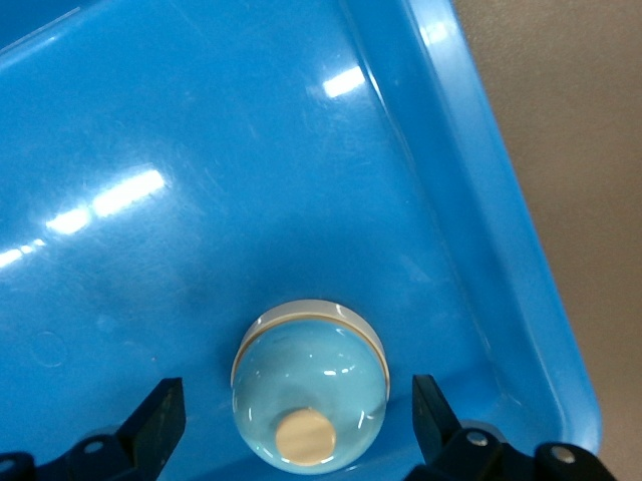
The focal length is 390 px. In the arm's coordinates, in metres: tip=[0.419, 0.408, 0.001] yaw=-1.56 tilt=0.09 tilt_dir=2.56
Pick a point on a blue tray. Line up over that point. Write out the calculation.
Blue tray: pixel (215, 162)
Spot straight below the gripper: (297, 383)
Offset right in the image ≈ -0.030 m
Offset up in the image ≈ 0.092 m
Image right, in the arm's axes = (cos(yaw), sin(yaw)) = (cos(-1.56), sin(-1.56)) = (0.011, -1.000)
Image up, in the arm's axes = (-sin(yaw), cos(yaw)) = (1.000, 0.011)
Move = offset right × image right + offset up × image up = -0.030 × (0.011, -1.000) + 0.092 × (1.000, 0.011) = (0.092, 0.031) m
Goal = tip + move = (0.419, 0.408) + (0.092, 0.031) = (0.511, 0.439) m
Distance to move = √(0.092² + 0.031²) = 0.097 m
Already lined up (within 0.02 m)? 0.097 ≥ 0.02, so no
